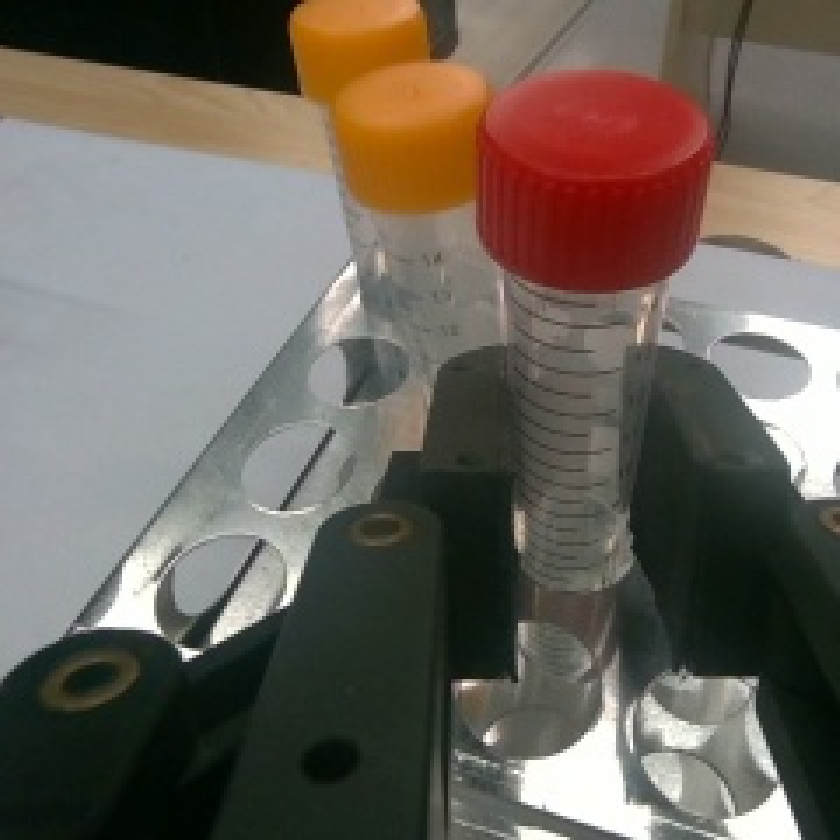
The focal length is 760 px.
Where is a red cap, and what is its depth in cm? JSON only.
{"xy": [593, 138], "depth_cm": 6.1}
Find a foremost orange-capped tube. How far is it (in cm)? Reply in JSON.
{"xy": [407, 113], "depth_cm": 9.1}
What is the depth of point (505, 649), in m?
0.076
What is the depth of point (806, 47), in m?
1.263
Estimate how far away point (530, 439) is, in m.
0.087
